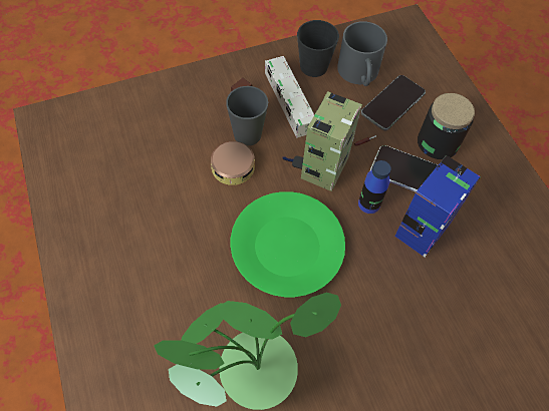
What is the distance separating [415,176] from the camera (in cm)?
114.2

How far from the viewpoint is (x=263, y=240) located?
1.07 metres

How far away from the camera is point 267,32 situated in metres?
2.35

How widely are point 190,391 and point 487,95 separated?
1.88 m

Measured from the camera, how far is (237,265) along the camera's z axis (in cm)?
102.8

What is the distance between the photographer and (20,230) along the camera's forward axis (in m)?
1.91

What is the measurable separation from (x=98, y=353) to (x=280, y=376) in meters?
0.32

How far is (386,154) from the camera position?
1164 millimetres

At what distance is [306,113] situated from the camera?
116.6 cm

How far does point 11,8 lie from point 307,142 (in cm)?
191.7

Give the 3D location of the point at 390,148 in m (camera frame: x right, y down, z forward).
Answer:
(0.233, -0.114, 1.171)

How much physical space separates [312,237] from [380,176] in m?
0.17

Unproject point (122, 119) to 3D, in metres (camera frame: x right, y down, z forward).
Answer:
(-0.314, -0.178, 1.196)

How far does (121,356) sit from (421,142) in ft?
2.25

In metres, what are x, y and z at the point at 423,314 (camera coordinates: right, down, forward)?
(0.254, 0.185, 1.021)

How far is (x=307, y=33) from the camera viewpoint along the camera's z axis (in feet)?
4.04

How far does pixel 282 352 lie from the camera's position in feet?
2.89
